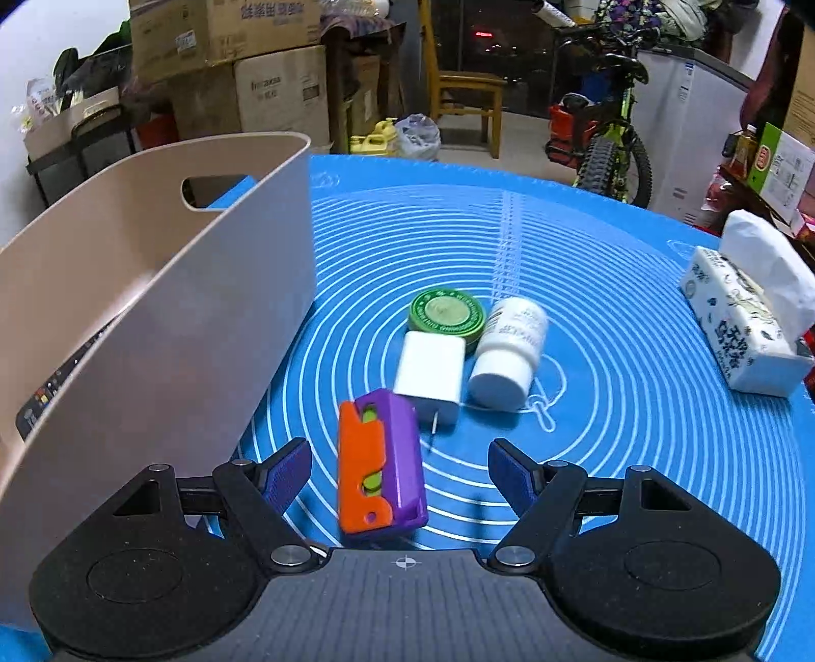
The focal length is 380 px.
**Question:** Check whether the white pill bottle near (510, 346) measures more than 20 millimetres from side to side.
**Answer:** Yes

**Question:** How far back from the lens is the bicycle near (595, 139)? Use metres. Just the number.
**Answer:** 0.541

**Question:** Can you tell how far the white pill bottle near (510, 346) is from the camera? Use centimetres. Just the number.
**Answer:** 19.7

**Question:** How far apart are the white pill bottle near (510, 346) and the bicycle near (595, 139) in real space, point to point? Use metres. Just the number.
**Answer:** 0.596

